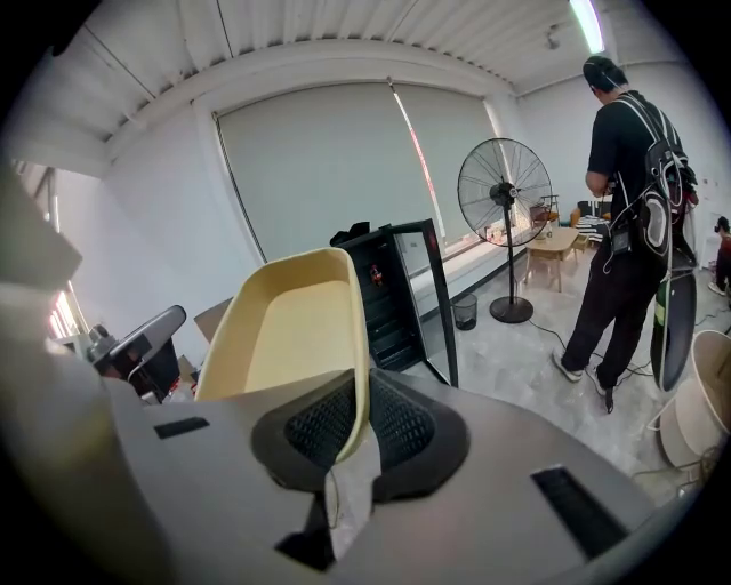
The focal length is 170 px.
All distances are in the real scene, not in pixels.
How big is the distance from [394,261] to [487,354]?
0.93 m

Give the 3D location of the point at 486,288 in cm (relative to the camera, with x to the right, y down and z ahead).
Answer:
(129.5, -0.9, 165.8)

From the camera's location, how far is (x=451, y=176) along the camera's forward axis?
1.53m

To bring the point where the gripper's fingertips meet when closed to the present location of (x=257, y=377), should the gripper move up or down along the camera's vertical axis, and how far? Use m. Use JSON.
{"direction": "down", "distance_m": 0.040}

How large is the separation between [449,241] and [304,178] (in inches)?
60.03

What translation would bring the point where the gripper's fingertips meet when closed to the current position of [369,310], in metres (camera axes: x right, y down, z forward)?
(0.028, 0.092, 1.085)

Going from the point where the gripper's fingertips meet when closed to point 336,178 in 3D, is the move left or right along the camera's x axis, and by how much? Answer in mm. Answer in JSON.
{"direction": "left", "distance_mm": 235}

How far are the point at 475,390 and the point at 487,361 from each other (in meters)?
0.23

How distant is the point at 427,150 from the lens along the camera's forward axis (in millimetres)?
1386

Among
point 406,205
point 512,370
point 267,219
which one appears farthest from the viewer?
point 406,205

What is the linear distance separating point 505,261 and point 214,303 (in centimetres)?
291.8

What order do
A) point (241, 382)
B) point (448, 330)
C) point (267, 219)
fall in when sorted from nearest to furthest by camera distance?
point (241, 382), point (448, 330), point (267, 219)

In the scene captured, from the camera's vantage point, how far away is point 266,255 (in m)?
1.22

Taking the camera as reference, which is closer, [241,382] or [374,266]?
[241,382]

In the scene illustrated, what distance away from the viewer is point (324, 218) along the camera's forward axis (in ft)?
4.28

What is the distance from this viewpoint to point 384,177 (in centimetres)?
135.4

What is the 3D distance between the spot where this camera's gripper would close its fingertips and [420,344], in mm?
1122

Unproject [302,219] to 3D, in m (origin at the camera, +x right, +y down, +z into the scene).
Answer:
(-0.501, -0.541, 1.248)

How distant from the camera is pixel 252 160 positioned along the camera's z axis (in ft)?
3.28

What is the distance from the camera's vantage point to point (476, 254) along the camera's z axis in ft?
5.45

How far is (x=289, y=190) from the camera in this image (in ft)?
3.80

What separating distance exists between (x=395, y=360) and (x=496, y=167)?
4.813ft

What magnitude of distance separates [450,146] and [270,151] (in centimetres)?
176.2

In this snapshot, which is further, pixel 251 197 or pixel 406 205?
pixel 406 205

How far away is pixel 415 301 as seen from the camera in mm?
953

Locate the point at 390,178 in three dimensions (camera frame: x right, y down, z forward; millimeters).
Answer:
(208, -978, 1370)

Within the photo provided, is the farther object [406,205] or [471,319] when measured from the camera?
[406,205]
